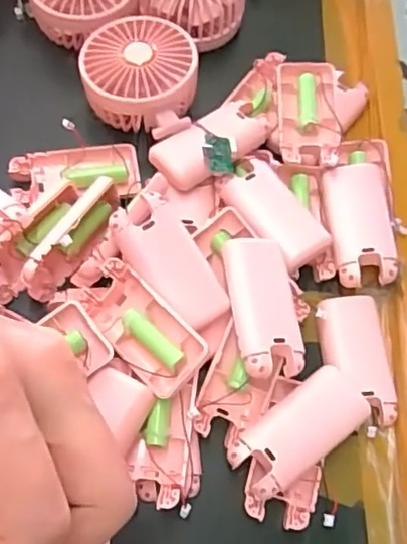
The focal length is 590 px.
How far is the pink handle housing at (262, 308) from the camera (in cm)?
39.0
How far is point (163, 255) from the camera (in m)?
0.38
